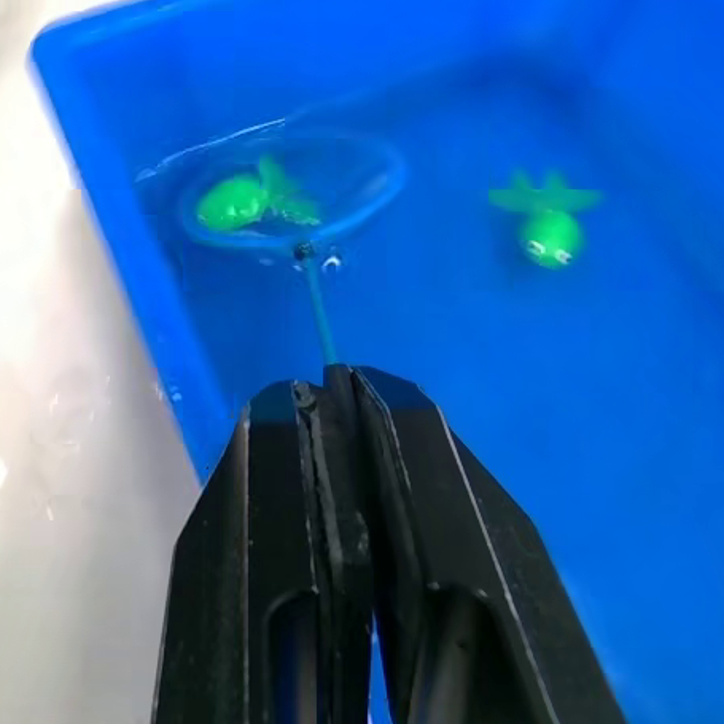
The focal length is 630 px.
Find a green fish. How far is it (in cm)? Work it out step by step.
Position in the image: (551, 239)
Edge pixels: (491, 191), (581, 234)
Size in the image = √((581 − 491)² + (234 − 191)²) = 100 px
Physical size ≈ 3.2 cm
Distance from the camera = focal length × physical size / size in the image = 630 × 3.2 / 100 = 20.2 cm
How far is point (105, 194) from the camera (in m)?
0.15
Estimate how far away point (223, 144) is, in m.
0.21
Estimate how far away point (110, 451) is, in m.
0.20
